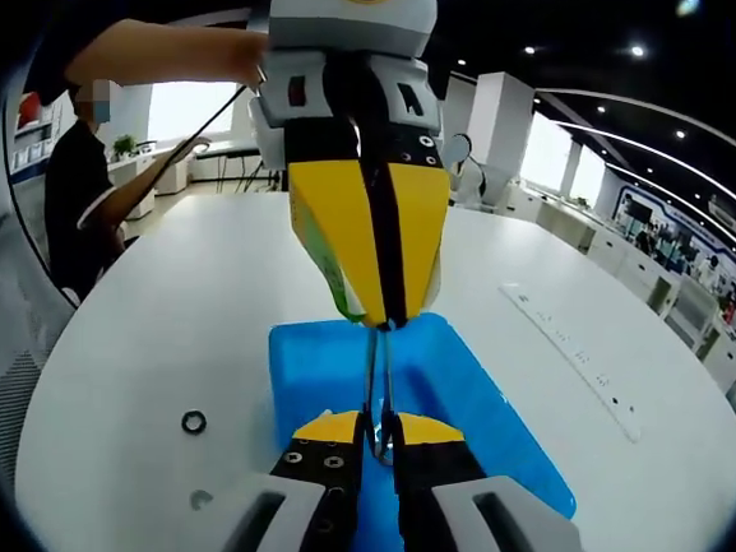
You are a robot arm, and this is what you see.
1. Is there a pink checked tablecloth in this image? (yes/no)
No
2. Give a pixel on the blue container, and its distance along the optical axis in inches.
494,408, 5.1 inches
